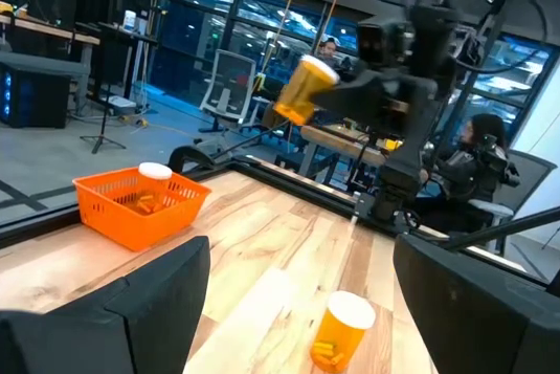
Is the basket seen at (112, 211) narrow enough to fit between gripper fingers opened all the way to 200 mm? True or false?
true

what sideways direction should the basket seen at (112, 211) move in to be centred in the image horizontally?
right

